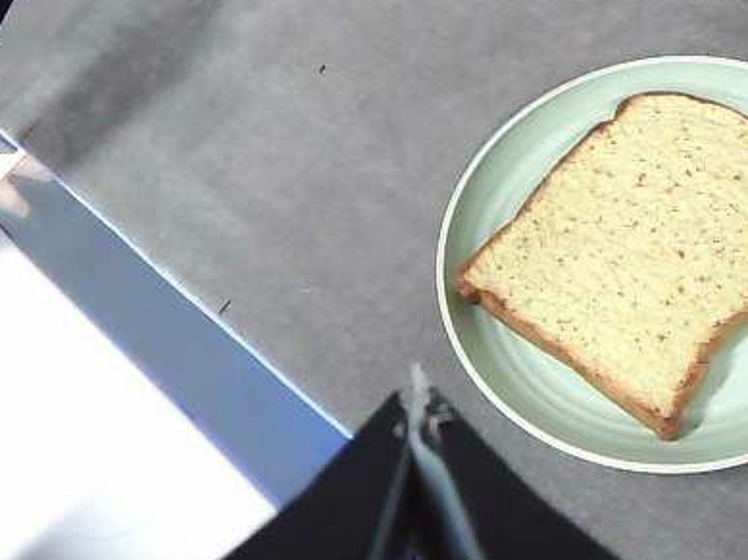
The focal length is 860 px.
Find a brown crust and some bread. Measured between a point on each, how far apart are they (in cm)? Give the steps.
Brown crust: pixel (664, 426), depth ≈ 34.7 cm
Bread: pixel (660, 233), depth ≈ 38.0 cm
Gap in the image plane ≈ 7.8 cm
Depth gap = 38.0 - 34.7 = 3.3 cm
Total distance = √(gap in the image plane² + depth gap²) = √(7.8² + 3.3²) = 8.5 cm
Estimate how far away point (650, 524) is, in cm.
35.0
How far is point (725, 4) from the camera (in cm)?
45.0
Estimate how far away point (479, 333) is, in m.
0.394
